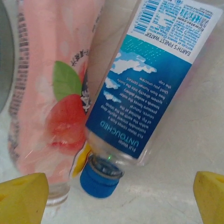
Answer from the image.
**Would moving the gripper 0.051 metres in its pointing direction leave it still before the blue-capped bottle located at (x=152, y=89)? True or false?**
false

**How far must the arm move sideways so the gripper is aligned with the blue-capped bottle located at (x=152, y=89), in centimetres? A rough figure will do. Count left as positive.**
-2

